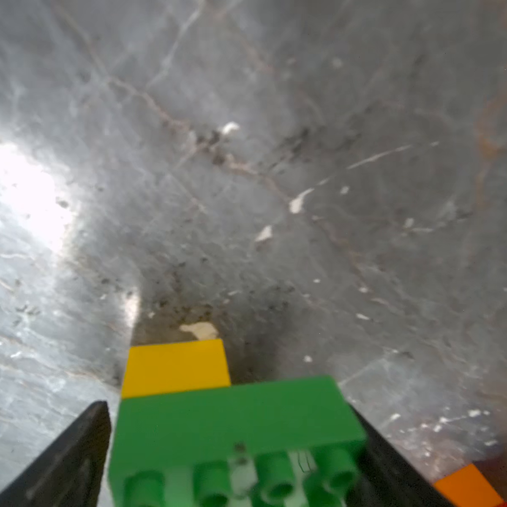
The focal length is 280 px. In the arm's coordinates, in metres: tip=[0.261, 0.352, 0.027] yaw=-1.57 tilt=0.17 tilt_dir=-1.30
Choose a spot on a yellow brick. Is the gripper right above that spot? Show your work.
Yellow brick: at (177, 369)
Spot straight below the gripper: (221, 377)
Error right in the picture ~ -0.016 m
Error up in the picture ~ 0.022 m
Picture right, in the arm's axes = (cos(yaw), sin(yaw)) = (cos(-1.57), sin(-1.57)) = (0.001, -1.000)
Picture up, in the arm's axes = (-sin(yaw), cos(yaw)) = (1.000, 0.001)
Move = error right * picture right + error up * picture up = -0.016 * (0.001, -1.000) + 0.022 * (1.000, 0.001) = (0.022, 0.016) m
Goal = tip + move = (0.261, 0.352) + (0.022, 0.016) = (0.283, 0.368) m
Distance to move = sqrt(0.022**2 + 0.016**2) = 0.027 m
Lined up (within 0.02 m)? 0.027 >= 0.02, so no
